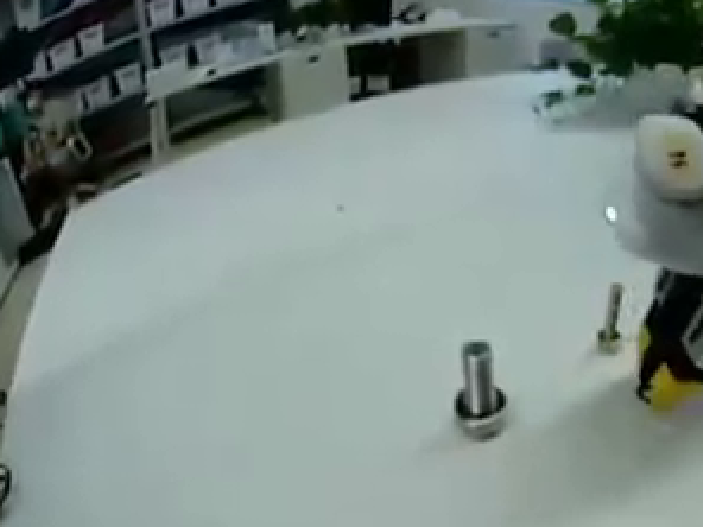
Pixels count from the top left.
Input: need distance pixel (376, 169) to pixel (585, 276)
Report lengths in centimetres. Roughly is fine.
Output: 42 centimetres
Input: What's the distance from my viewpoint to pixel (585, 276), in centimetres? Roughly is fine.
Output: 45 centimetres
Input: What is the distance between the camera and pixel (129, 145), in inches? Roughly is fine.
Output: 199 inches
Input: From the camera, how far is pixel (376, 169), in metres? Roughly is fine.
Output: 0.79 metres
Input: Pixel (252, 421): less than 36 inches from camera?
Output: yes
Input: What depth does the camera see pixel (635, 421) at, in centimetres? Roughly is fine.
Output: 29 centimetres
